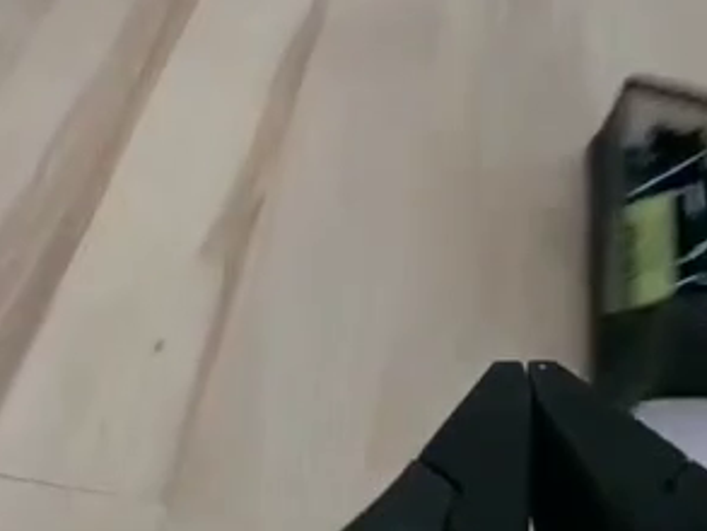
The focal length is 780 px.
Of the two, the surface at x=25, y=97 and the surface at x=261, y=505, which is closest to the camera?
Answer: Pretty sure it's the surface at x=261, y=505.
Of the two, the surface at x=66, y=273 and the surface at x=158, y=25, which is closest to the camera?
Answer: Pretty sure it's the surface at x=66, y=273.
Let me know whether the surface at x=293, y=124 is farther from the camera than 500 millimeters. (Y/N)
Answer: N
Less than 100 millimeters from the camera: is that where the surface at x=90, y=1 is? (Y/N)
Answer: N
